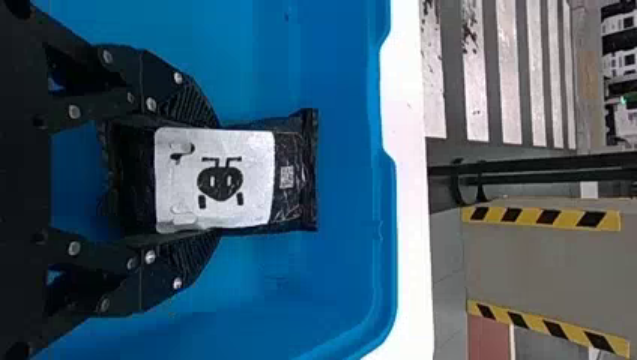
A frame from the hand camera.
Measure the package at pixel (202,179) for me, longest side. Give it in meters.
Around 0.113 m

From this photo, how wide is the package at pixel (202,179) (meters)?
Around 0.053 m

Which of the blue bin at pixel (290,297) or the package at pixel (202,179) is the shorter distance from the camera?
The package

